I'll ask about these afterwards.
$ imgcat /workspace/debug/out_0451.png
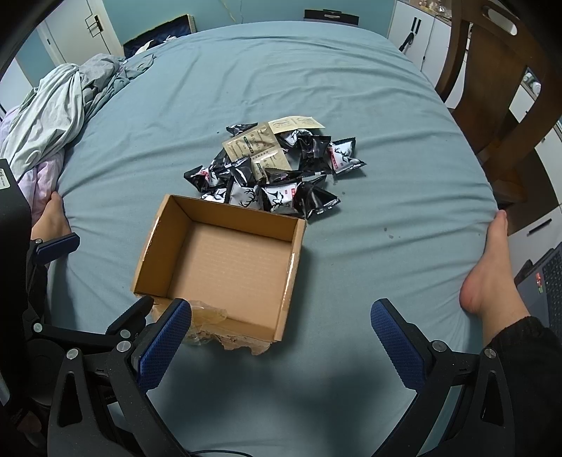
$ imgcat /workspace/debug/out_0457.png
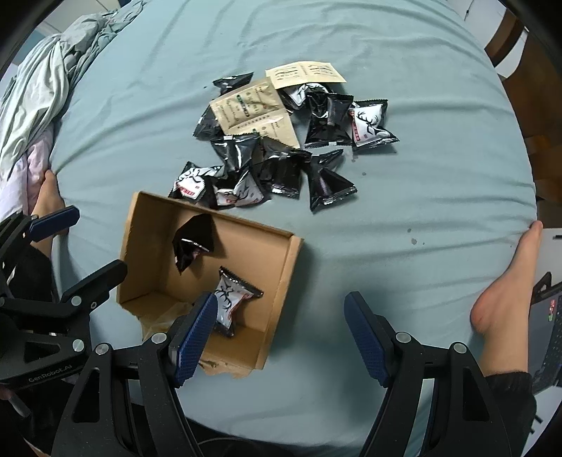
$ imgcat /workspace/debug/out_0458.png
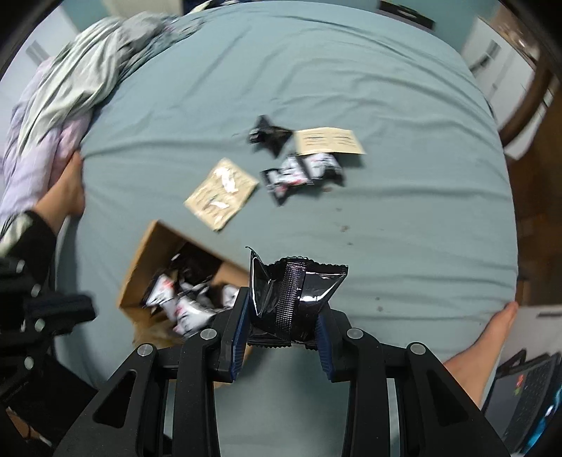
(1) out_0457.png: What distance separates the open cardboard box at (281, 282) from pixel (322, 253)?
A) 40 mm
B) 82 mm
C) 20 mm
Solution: B
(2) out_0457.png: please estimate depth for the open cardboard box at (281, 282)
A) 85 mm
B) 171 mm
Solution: B
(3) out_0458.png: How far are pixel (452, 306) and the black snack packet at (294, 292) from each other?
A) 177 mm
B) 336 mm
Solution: B
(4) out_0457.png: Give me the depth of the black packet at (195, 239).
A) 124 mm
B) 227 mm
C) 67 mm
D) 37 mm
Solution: B
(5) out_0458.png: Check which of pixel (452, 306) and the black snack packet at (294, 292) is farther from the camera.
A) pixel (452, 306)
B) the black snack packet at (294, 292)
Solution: A
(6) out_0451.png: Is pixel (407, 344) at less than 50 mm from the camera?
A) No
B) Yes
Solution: A
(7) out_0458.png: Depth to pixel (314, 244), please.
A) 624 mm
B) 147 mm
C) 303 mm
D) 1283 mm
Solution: C
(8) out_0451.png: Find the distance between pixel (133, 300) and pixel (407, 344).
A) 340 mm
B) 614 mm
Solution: A
